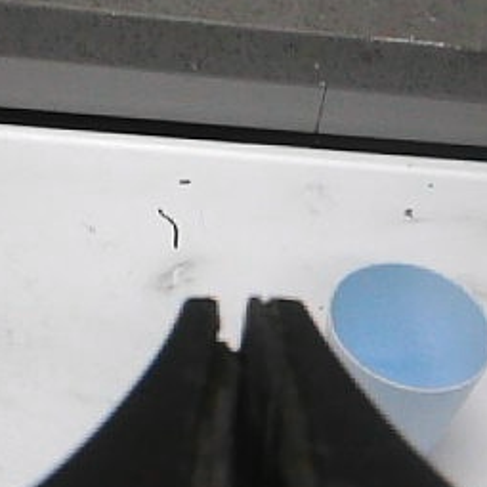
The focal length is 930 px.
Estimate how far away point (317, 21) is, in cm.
60.1
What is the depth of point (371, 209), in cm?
60.8
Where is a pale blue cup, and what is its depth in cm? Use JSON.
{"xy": [411, 337], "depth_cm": 47.1}
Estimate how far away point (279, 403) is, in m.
0.096
